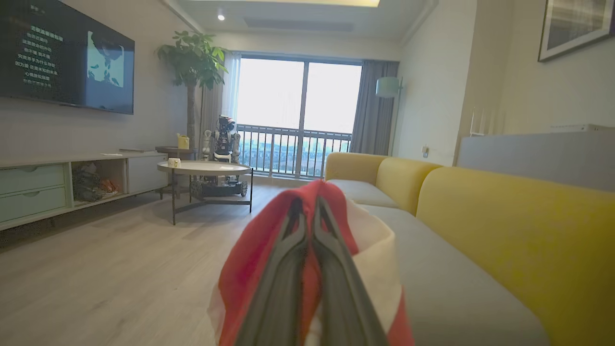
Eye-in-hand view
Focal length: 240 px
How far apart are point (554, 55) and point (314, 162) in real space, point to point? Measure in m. 3.11 meters
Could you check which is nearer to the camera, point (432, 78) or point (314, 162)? point (432, 78)
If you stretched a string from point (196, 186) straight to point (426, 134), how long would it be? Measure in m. 2.53 meters
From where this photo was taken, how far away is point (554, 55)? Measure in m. 1.26 meters
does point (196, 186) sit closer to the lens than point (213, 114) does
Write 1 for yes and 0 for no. 1
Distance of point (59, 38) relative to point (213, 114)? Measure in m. 2.25 meters
